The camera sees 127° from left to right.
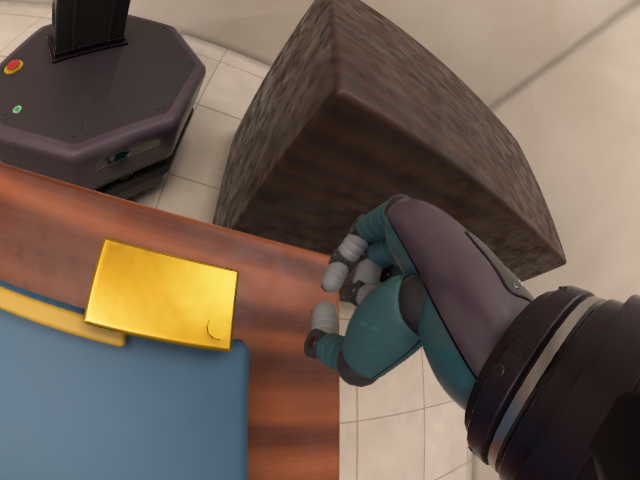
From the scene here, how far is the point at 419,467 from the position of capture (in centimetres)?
72.2

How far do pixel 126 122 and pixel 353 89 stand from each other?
0.413m

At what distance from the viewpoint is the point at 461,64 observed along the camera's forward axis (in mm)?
1040

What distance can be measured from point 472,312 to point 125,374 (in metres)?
0.136

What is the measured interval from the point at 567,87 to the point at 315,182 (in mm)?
1382

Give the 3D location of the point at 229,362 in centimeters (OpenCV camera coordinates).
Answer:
(-4.4, 5.9, 12.6)

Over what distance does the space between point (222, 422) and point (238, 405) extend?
0.039 feet

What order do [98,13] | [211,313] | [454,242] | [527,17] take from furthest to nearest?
[527,17] > [98,13] > [211,313] > [454,242]

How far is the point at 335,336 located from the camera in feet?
0.474

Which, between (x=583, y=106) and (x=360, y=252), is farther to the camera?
(x=583, y=106)

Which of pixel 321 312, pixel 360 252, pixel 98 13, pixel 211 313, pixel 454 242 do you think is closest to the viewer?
pixel 454 242

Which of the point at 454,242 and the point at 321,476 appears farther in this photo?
the point at 321,476

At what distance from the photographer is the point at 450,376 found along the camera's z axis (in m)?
0.070

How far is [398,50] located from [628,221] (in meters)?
0.997

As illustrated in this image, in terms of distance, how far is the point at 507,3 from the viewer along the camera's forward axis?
71.8 centimetres

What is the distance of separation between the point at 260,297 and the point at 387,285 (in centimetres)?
14.5

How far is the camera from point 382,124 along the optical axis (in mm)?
259

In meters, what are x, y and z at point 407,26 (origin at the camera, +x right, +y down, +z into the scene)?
(0.354, -0.864, 0.913)

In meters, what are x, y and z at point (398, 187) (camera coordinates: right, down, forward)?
(0.098, -0.065, 0.347)

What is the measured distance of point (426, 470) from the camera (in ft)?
2.395

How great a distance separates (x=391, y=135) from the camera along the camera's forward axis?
271 mm

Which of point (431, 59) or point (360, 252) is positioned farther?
point (431, 59)

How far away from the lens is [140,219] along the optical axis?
19.2cm
